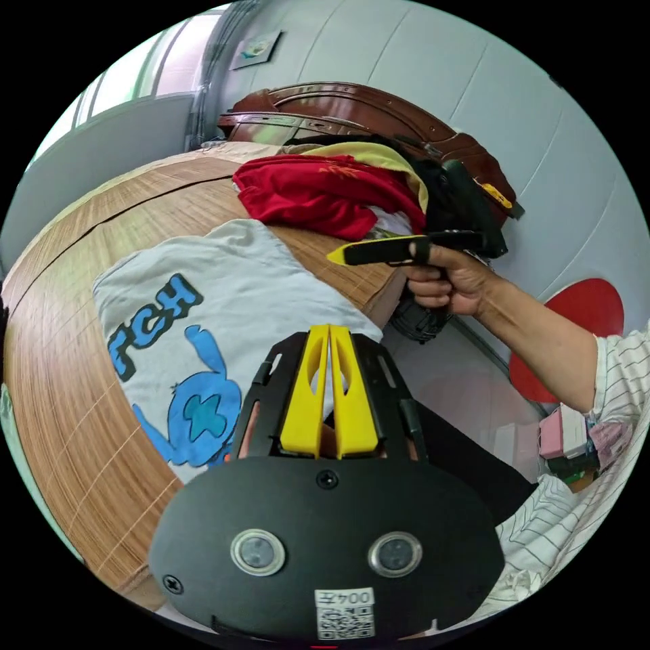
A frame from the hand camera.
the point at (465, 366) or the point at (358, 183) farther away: point at (465, 366)
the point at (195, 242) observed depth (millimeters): 292
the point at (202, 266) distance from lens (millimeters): 275
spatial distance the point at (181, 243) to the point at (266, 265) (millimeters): 184
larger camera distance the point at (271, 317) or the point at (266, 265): point at (266, 265)
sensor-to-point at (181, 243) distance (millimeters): 281
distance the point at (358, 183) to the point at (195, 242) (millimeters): 426
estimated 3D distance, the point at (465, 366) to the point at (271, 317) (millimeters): 1709
